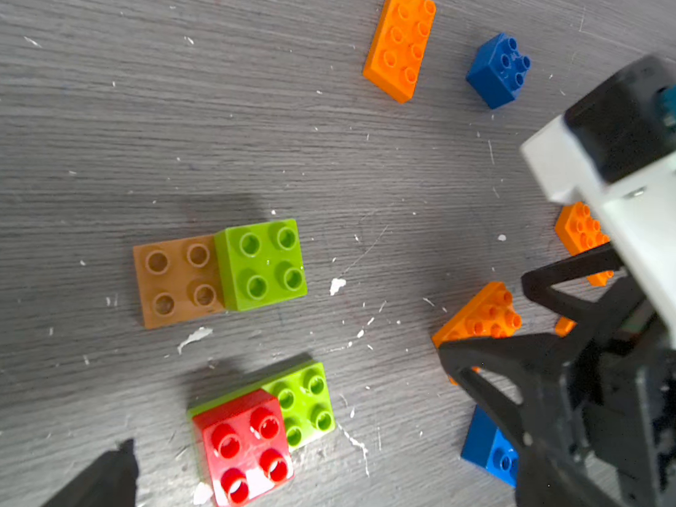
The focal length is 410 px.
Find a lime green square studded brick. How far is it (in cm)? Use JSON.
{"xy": [258, 251], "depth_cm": 16.5}
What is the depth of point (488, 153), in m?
0.290
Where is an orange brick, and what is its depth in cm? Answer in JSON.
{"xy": [405, 18], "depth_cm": 24.3}
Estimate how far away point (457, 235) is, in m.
0.267
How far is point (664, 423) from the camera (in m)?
0.150
